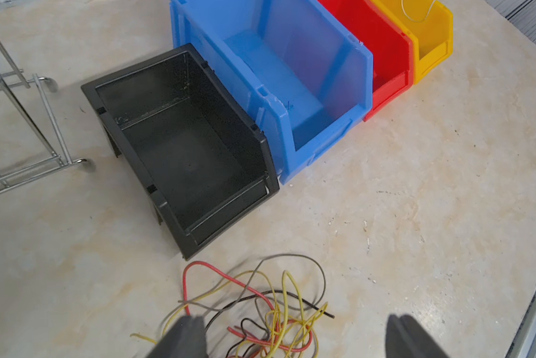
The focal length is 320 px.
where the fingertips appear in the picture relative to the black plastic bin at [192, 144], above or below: Below.
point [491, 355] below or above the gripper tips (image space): Below.
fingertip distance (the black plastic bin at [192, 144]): 306 millimetres.
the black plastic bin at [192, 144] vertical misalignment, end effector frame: Down: 84 millimetres.
